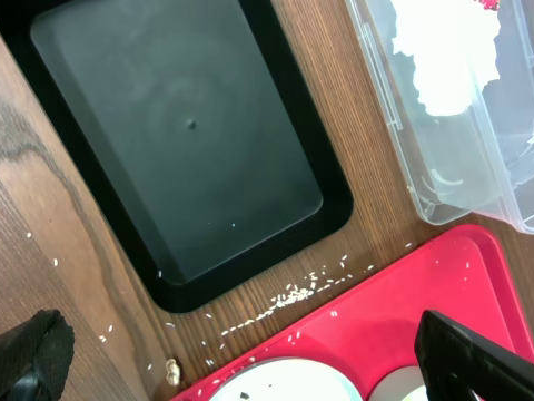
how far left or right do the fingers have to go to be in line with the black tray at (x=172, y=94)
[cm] left: 6.0 cm
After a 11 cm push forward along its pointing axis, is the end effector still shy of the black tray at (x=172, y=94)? yep
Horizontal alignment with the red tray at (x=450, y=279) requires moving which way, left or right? right
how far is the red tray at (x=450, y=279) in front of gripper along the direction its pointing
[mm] 242 mm
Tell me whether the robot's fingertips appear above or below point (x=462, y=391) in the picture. above
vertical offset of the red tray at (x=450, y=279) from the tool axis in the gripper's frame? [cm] down: 17.4 cm
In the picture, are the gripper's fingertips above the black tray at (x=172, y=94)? nope
